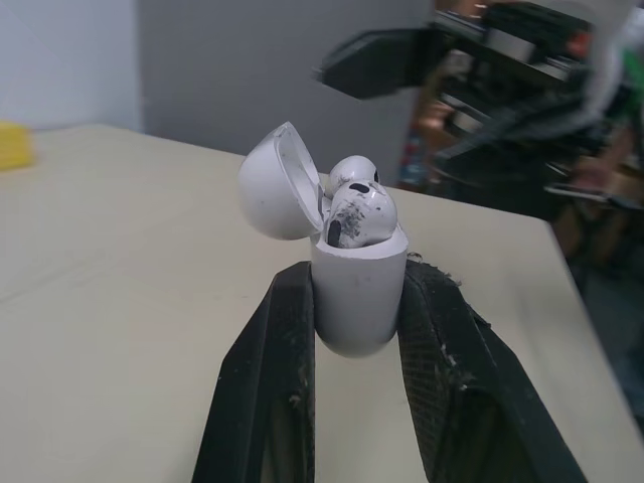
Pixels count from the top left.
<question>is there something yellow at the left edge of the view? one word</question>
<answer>Yes</answer>
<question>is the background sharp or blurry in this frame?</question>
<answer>Blurry</answer>
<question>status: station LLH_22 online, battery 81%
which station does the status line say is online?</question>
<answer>LLH_22</answer>
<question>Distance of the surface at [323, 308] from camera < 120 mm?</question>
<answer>Yes.</answer>
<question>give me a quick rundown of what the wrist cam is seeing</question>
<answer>Two dark gripper fingers are holding a small white earbud case with its lid open and earbuds visible inside. Behind it is a pale tabletop with a grey panel along the back. Blurry dark shapes and clutter fill the right side, and a bit of something yellow shows at the left edge.</answer>
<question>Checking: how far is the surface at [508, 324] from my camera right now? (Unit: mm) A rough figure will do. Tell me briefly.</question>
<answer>Estimated at 325 mm.</answer>
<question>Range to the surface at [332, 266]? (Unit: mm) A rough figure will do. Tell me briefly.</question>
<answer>Roughly 76 mm.</answer>
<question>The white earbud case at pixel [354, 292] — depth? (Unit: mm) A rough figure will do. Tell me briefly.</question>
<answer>Depth: 76 mm.</answer>
